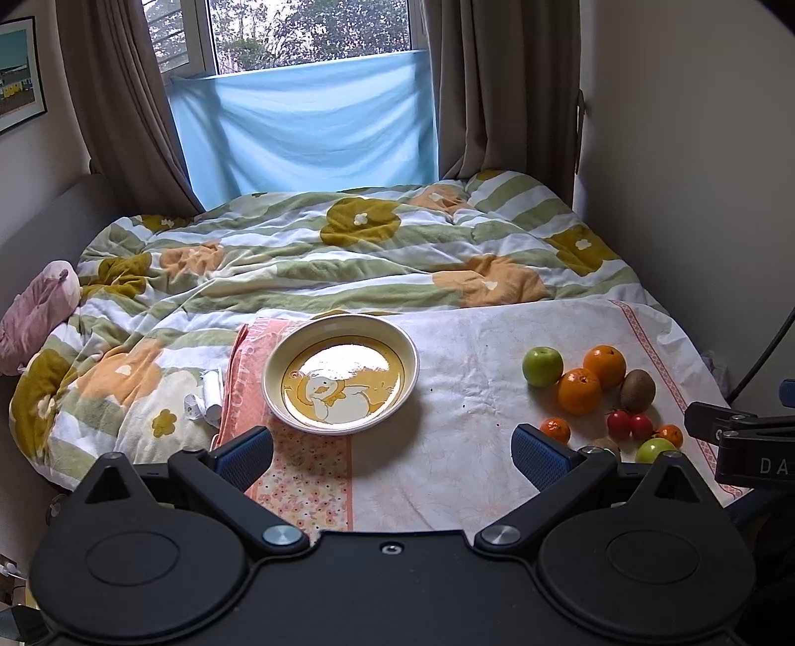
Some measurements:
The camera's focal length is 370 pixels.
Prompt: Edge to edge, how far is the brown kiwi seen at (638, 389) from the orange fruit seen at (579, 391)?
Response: 1.3 in

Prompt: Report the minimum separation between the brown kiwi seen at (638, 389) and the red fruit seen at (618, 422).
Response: 0.5 in

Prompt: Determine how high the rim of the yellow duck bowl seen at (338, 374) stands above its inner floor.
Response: 1.1 in

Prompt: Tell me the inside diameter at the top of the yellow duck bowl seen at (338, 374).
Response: 7.3 in

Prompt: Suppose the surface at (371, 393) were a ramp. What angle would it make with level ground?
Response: 2 deg

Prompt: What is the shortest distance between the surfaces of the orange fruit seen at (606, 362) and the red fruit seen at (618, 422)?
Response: 1.7 in

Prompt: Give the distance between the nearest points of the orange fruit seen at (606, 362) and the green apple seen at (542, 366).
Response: 1.5 in

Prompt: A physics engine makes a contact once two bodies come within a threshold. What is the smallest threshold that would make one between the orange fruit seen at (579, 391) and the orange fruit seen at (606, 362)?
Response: 0.7 in

